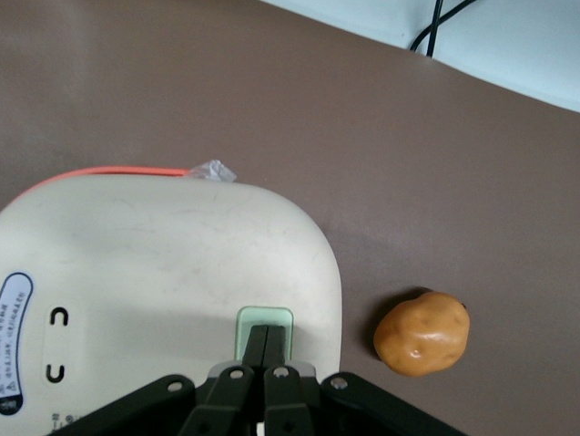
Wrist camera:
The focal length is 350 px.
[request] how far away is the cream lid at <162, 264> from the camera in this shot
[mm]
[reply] Around 164 millimetres
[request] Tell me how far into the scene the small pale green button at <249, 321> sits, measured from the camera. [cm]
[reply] Around 16 centimetres
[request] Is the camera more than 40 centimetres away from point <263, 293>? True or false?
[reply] False
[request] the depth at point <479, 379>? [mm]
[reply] Around 359 millimetres
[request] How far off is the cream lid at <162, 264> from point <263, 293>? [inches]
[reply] Around 2 inches
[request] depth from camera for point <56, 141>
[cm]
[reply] Around 35 centimetres
